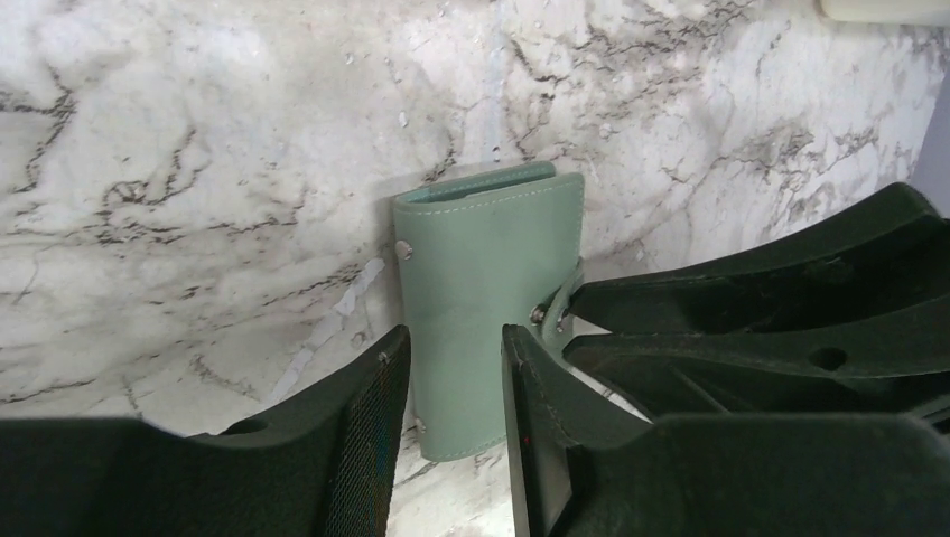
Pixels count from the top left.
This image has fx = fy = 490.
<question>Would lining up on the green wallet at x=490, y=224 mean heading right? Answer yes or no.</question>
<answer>Yes.</answer>
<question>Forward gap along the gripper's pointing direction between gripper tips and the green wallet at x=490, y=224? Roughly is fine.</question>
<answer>3 cm.</answer>
